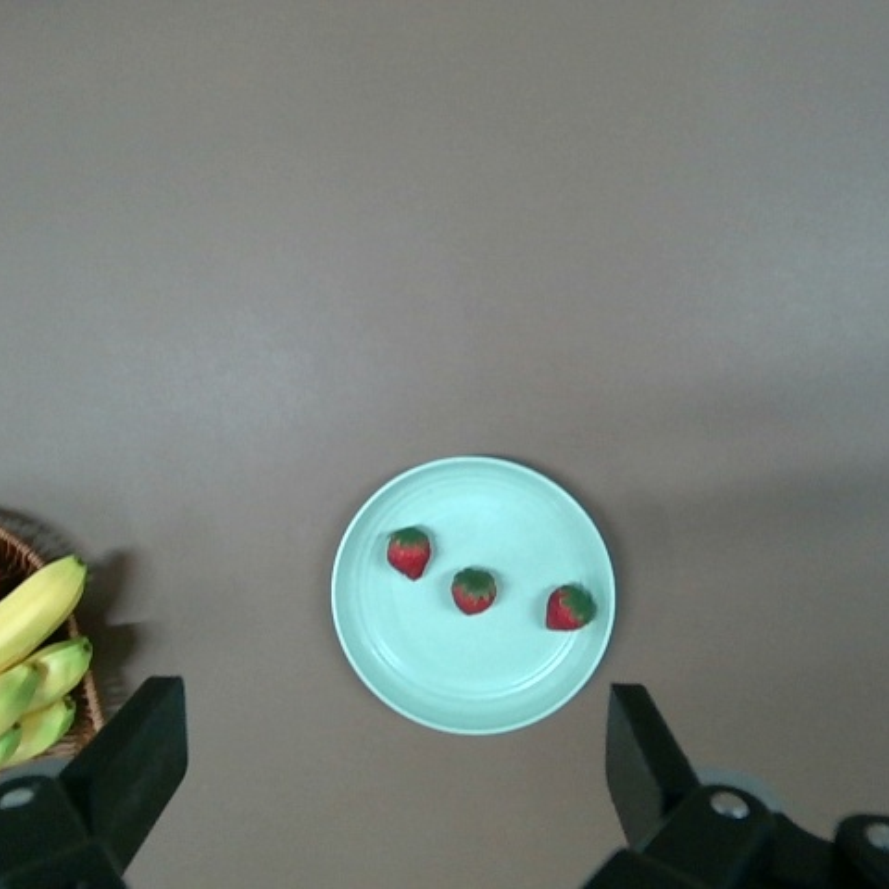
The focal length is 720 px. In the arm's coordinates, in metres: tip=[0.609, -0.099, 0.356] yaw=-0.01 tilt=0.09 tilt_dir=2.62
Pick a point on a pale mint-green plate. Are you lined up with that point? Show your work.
Pale mint-green plate: at (484, 675)
Going straight down, the gripper lands at: (466, 515)
Gap right in the picture: about 0.010 m
Gap up in the picture: about -0.118 m
Picture right, in the arm's axes = (cos(yaw), sin(yaw)) = (cos(-0.01), sin(-0.01)) = (1.000, -0.010)
Picture up, in the arm's axes = (-sin(yaw), cos(yaw)) = (0.010, 1.000)
Move = gap right * picture right + gap up * picture up = 0.010 * (1.000, -0.010) + (-0.118) * (0.010, 1.000) = (0.009, -0.118) m
New position = tip + move = (0.609, -0.099) + (0.009, -0.118) = (0.618, -0.217) m
Length of the move = sqrt(0.009^2 + (-0.118)^2) = 0.118 m
Lined up (within 0.02 m)? 0.118 >= 0.02, so no
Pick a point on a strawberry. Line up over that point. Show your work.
Strawberry: at (410, 547)
Going straight down, the gripper lands at: (466, 515)
Gap right in the picture: about -0.039 m
Gap up in the picture: about -0.018 m
Picture right, in the arm's axes = (cos(yaw), sin(yaw)) = (cos(-0.01), sin(-0.01)) = (1.000, -0.010)
Picture up, in the arm's axes = (-sin(yaw), cos(yaw)) = (0.010, 1.000)
Move = gap right * picture right + gap up * picture up = -0.039 * (1.000, -0.010) + (-0.018) * (0.010, 1.000) = (-0.039, -0.018) m
New position = tip + move = (0.609, -0.099) + (-0.039, -0.018) = (0.570, -0.117) m
Length of the move = sqrt((-0.039)^2 + (-0.018)^2) = 0.043 m
Lined up before the move (within 0.02 m)? 0.043 >= 0.02, so no
